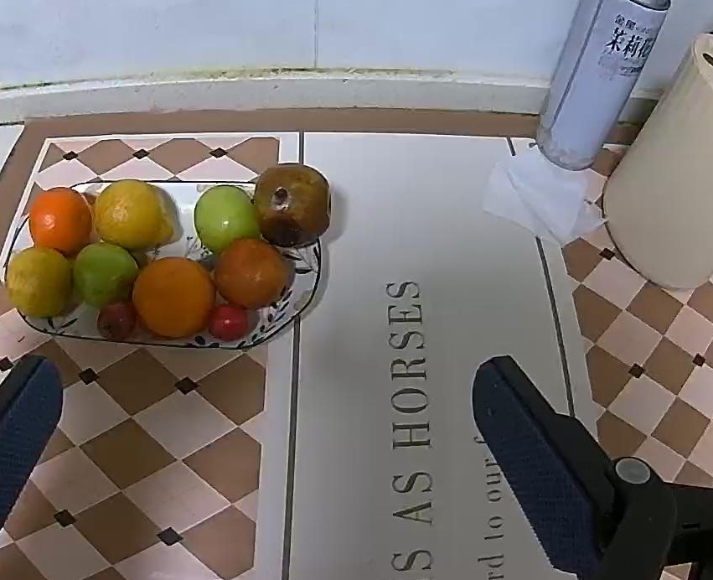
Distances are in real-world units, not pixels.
Quick check: how far is point column 135, row 159 from point column 142, row 315? Answer: It's about 0.209 m.
So how far away from us is point column 670, row 41 in this picture? Answer: Somewhere near 0.468 m.
Point column 142, row 315 — depth? Answer: Roughly 0.364 m from the viewpoint.
